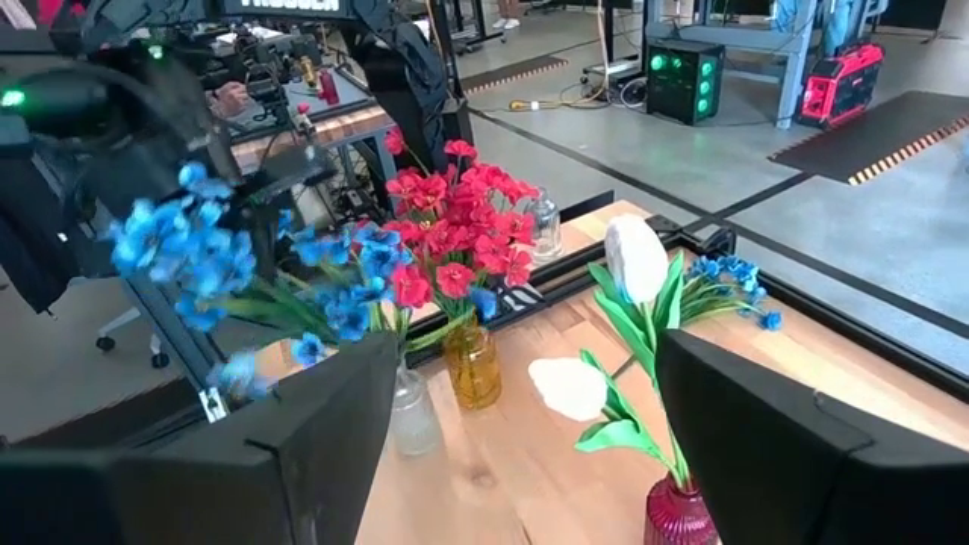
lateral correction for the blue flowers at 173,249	Left.
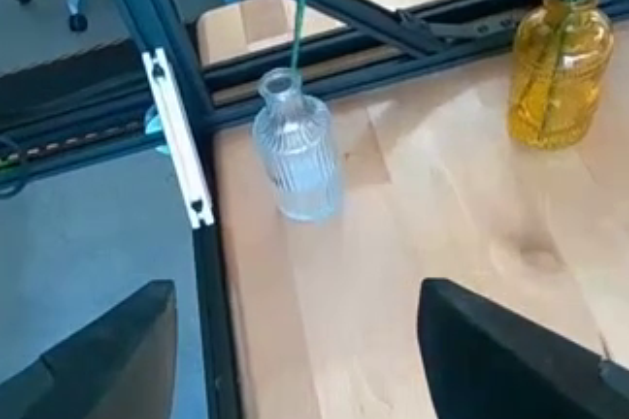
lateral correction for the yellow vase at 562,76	Right.
